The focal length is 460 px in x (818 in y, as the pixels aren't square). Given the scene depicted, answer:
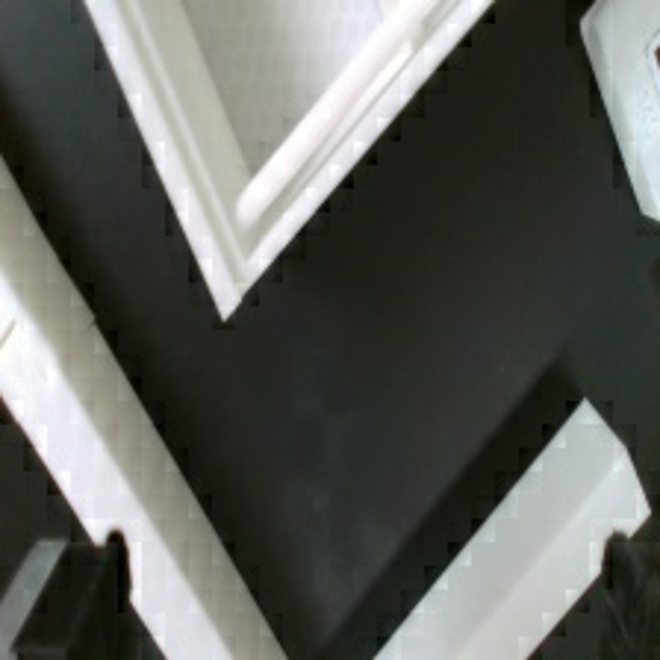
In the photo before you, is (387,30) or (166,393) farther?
(166,393)

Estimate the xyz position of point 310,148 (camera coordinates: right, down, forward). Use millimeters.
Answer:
(-7, -29, 135)

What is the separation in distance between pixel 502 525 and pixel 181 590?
13.6 cm

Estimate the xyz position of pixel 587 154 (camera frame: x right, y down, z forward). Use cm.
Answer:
(10.3, -3.9, 19.1)

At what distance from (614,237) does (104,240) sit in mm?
211

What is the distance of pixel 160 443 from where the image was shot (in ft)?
0.658

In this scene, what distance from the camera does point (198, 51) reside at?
17.5 centimetres

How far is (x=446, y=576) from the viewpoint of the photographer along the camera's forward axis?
21.7 centimetres

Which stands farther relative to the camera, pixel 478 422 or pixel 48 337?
pixel 478 422

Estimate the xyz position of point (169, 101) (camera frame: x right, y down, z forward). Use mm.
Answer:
(-45, -34, 128)

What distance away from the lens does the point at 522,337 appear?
0.202m

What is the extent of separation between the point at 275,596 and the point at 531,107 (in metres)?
0.164

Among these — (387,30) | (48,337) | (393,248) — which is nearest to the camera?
(387,30)

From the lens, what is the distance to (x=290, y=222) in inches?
5.26

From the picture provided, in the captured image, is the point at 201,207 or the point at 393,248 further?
the point at 393,248

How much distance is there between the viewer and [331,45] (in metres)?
0.179

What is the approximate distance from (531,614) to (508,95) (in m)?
0.117

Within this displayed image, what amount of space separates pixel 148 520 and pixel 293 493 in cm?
6.1

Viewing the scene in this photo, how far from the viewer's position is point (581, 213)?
7.67 inches

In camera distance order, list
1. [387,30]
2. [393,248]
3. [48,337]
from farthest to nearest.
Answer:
[393,248] → [48,337] → [387,30]

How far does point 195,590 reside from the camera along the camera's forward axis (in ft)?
0.601

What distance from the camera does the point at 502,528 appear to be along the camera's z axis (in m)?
0.205

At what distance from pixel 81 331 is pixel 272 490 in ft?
0.283
